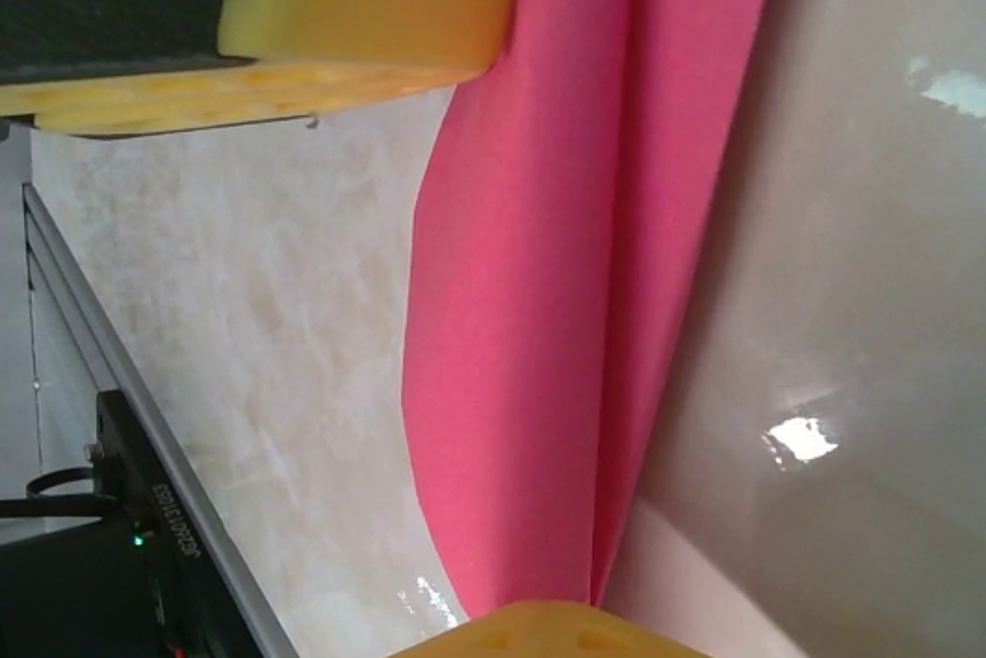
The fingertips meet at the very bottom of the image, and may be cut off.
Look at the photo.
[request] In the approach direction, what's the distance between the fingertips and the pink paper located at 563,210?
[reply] 2.6 cm
